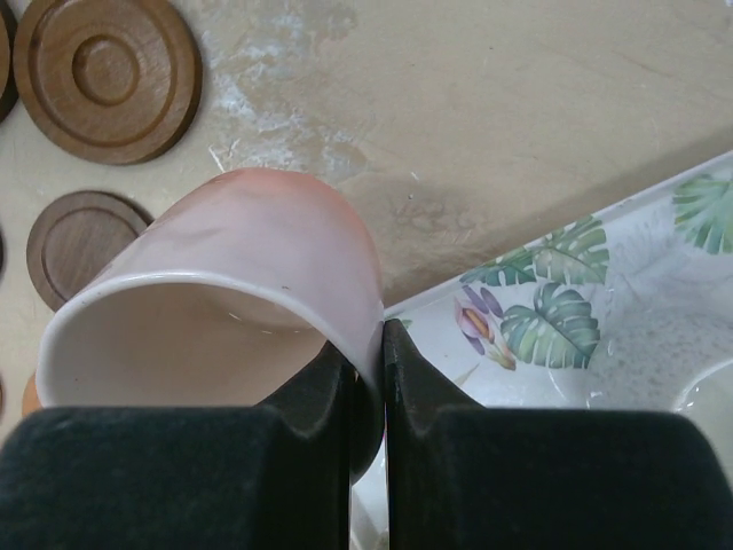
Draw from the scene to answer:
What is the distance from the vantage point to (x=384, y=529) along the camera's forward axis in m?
0.311

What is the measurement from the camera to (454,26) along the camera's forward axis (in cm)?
26.6

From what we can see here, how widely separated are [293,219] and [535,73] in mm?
214

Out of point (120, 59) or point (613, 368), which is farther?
point (120, 59)

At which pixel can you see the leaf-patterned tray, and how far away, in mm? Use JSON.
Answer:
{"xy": [596, 332], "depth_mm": 283}

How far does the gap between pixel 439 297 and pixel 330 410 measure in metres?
0.212

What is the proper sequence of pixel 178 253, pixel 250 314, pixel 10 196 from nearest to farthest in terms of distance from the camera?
pixel 178 253 → pixel 250 314 → pixel 10 196

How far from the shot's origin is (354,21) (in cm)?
26.6

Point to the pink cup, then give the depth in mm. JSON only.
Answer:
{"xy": [229, 269], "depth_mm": 98}

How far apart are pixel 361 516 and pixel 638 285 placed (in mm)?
237

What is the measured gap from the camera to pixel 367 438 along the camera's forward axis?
119mm

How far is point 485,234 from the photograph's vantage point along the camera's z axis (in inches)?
11.16

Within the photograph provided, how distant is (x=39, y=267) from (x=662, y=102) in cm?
40.3

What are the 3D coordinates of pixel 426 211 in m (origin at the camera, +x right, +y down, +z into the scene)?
(0.033, -0.044, 0.282)

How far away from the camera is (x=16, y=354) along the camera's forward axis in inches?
11.93

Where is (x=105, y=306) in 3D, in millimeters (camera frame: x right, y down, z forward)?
(-71, 7, 118)

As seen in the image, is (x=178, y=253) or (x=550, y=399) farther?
(x=550, y=399)

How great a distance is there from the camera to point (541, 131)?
27.3 cm

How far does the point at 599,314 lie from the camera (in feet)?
0.924
